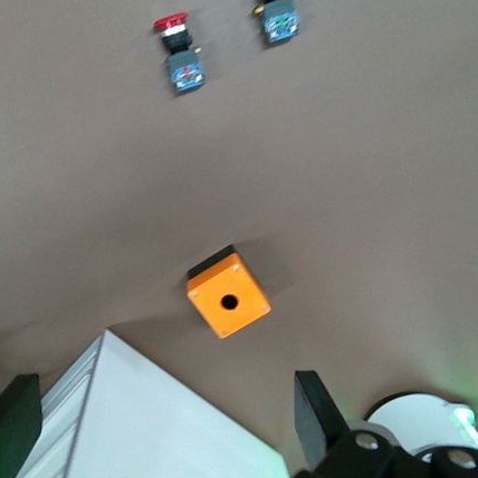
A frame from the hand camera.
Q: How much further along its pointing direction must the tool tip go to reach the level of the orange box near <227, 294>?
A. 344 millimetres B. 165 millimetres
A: A
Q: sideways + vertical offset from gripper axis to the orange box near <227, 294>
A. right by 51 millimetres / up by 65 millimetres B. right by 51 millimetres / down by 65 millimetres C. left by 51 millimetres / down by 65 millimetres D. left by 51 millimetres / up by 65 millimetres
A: B
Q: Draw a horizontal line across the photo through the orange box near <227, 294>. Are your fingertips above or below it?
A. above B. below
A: B
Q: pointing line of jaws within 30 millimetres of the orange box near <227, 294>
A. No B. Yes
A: A
